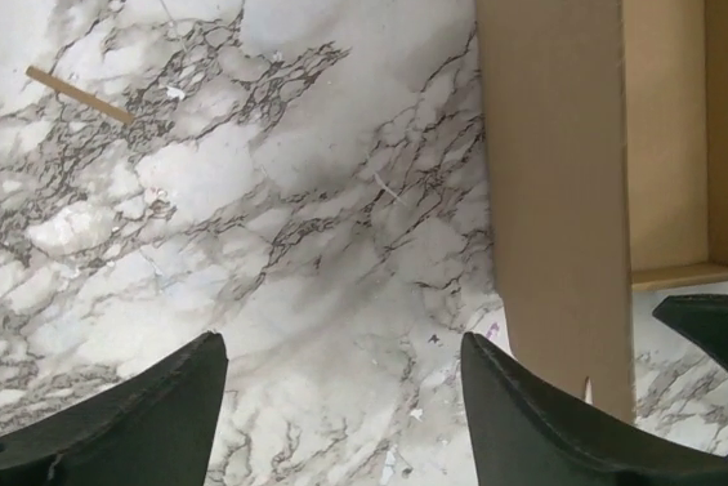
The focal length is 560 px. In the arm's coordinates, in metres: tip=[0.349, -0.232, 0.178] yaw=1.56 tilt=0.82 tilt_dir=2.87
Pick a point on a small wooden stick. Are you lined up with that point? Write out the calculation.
Small wooden stick: at (47, 79)
Spot straight below the gripper: (271, 284)
Gap right in the picture: about -0.104 m
Gap up in the picture: about 0.100 m
Picture right, in the arm's axes = (cos(yaw), sin(yaw)) = (cos(1.56), sin(1.56)) = (0.011, 1.000)
Picture up, in the arm's axes = (-sin(yaw), cos(yaw)) = (-1.000, 0.011)
Move = gap right * picture right + gap up * picture up = -0.104 * (0.011, 1.000) + 0.100 * (-1.000, 0.011) = (-0.101, -0.103) m
New position = tip + move = (0.349, -0.232) + (-0.101, -0.103) = (0.248, -0.335) m
Length of the move = sqrt((-0.101)^2 + (-0.103)^2) = 0.144 m
Lined up (within 0.02 m)? 0.144 >= 0.02, so no
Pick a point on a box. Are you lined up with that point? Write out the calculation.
Box: at (665, 203)
Spot straight below the gripper: (271, 284)
Gap right in the picture: about 0.235 m
Gap up in the picture: about 0.046 m
Picture right, in the arm's axes = (cos(yaw), sin(yaw)) = (cos(1.56), sin(1.56)) = (0.011, 1.000)
Picture up, in the arm's axes = (-sin(yaw), cos(yaw)) = (-1.000, 0.011)
Move = gap right * picture right + gap up * picture up = 0.235 * (0.011, 1.000) + 0.046 * (-1.000, 0.011) = (-0.043, 0.236) m
New position = tip + move = (0.349, -0.232) + (-0.043, 0.236) = (0.306, 0.004) m
Length of the move = sqrt((-0.043)^2 + 0.236^2) = 0.240 m
Lined up (within 0.02 m)? 0.240 >= 0.02, so no
